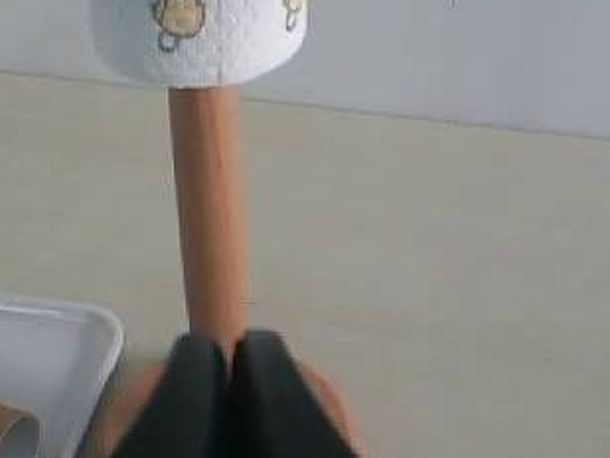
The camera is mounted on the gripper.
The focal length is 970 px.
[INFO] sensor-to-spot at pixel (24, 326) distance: 58.3 cm
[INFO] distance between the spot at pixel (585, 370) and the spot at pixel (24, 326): 32.3 cm
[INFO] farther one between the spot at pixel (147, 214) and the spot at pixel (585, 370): the spot at pixel (147, 214)
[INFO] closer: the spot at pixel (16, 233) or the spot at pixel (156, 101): the spot at pixel (16, 233)
